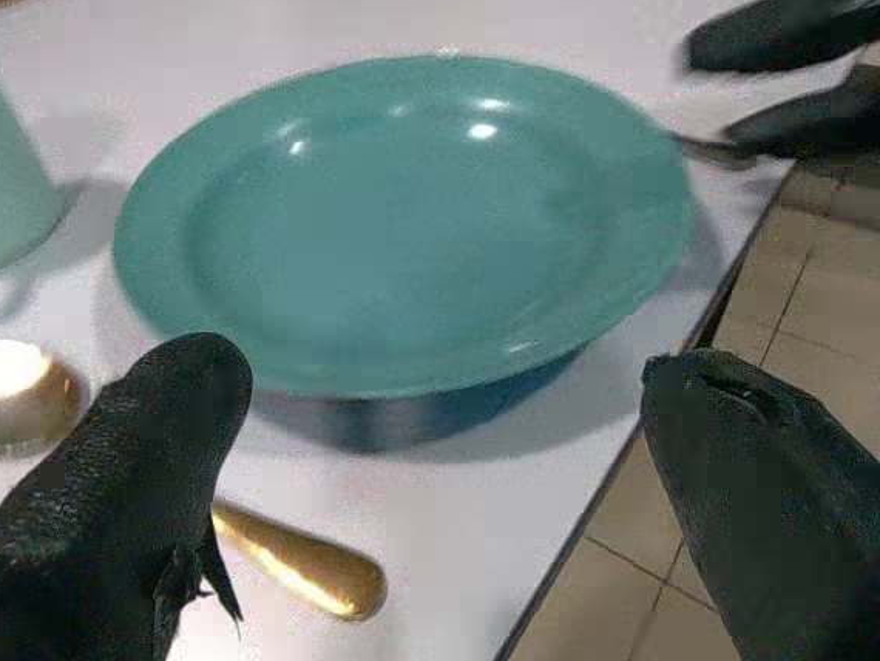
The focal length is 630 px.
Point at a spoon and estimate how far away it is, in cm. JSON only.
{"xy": [6, 393], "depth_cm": 22.4}
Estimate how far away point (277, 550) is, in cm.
18.1
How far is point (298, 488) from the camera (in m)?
0.196
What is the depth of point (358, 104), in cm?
32.7
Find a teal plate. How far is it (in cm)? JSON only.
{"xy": [405, 226], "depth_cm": 27.4}
